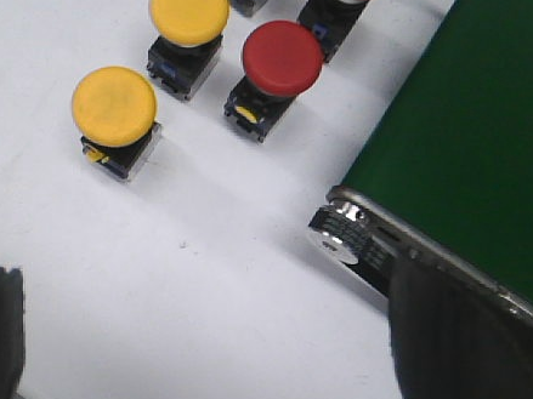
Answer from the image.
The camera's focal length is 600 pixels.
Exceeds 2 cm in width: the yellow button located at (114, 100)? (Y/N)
Y.

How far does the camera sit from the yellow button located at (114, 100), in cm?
It's about 27.1 cm away.

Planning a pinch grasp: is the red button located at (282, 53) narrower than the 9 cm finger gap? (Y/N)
Y.

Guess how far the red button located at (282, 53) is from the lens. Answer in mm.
Looks like 283 mm.

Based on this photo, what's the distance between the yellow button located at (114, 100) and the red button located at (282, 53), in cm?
Roughly 8.2 cm.

